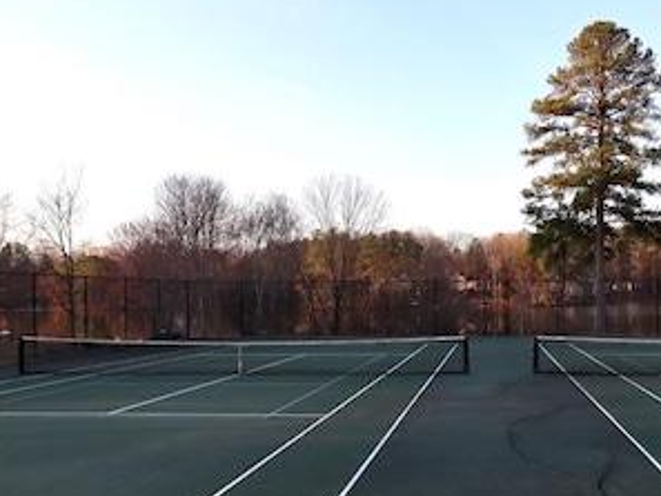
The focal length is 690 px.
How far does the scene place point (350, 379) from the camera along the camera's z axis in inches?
653

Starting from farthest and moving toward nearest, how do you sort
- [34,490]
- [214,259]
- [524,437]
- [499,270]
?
[499,270] > [214,259] > [524,437] > [34,490]

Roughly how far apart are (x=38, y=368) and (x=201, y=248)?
2914cm

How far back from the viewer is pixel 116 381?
1790 centimetres

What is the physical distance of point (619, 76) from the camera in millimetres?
30868

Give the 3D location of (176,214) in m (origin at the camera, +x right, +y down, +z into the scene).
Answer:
(-10.31, -2.14, 50.97)

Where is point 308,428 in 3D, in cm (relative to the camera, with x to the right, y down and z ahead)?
(-30, 269, 1029)

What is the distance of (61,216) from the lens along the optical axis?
4202 centimetres

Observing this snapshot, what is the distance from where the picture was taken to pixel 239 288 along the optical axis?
40.7m

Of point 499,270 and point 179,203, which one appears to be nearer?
point 179,203

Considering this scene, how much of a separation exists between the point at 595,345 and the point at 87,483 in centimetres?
2312

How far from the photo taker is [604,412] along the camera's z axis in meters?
10.6

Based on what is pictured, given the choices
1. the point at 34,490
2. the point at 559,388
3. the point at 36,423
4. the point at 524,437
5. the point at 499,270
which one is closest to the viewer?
the point at 34,490

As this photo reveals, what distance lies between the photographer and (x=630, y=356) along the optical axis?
839 inches

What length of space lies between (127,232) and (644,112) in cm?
3722

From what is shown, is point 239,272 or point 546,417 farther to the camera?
point 239,272

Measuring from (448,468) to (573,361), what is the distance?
13673 mm

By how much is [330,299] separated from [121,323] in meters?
11.3

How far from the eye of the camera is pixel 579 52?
103 feet

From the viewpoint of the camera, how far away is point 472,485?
21.7 feet

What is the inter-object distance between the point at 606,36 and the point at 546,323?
18.4 metres

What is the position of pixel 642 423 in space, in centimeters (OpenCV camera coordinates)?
(461, 261, 955)

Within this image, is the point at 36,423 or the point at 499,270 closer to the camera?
the point at 36,423
